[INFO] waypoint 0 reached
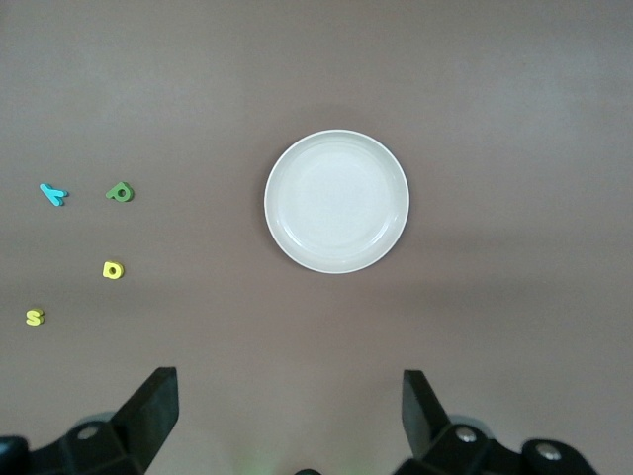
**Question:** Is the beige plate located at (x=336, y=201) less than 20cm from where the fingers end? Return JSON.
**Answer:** {"result": false}

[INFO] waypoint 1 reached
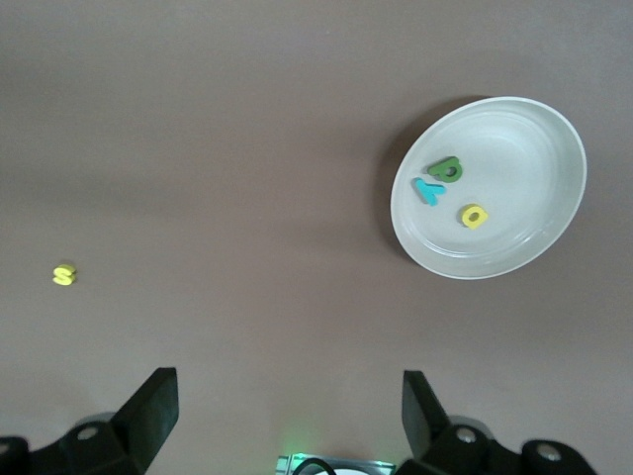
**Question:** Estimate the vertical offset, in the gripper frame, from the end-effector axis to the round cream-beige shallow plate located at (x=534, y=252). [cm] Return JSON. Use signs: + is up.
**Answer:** {"up_cm": 1.4}

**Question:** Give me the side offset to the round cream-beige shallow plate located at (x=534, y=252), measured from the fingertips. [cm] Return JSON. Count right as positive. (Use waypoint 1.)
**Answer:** {"right_cm": 25.3}

